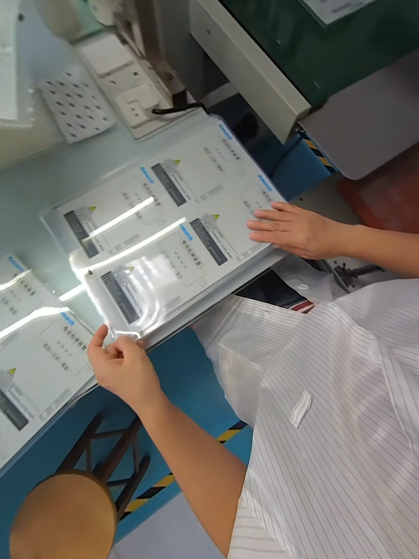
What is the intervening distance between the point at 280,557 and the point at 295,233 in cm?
34.8

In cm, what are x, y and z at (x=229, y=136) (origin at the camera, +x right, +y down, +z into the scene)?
(4.0, -28.8, 41.6)

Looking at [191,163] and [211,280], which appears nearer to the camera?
[211,280]

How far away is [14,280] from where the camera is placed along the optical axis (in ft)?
1.215

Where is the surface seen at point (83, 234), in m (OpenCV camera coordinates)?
(-0.223, -0.080, 0.366)

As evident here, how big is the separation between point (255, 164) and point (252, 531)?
0.492 metres

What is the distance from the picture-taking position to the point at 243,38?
46.1 cm

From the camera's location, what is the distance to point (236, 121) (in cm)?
104.0

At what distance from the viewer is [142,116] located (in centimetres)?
45.0

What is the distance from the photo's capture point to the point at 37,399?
1.127 feet

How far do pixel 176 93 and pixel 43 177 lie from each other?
32.6 centimetres

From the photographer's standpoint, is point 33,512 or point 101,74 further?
point 33,512

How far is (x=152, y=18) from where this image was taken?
0.399 metres

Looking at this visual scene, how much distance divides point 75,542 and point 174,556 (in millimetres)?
1054

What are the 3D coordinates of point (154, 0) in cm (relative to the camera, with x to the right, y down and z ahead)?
(-10.3, -52.5, 38.7)

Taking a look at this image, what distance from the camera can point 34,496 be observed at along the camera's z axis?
0.657 m

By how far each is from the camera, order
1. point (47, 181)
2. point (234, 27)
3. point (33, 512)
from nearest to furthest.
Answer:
point (47, 181)
point (234, 27)
point (33, 512)

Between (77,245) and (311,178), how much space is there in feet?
5.012

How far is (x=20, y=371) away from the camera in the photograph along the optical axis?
0.345 meters

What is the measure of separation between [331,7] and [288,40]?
0.688ft

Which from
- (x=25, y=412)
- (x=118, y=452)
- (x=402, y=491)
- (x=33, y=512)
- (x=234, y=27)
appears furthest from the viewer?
(x=118, y=452)

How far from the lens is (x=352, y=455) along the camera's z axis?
15.1 centimetres

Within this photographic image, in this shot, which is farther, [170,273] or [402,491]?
[170,273]
